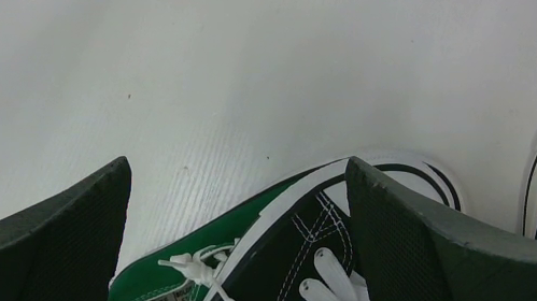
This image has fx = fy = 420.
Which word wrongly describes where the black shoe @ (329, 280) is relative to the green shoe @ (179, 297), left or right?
left

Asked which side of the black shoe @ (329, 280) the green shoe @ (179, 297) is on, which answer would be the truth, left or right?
left

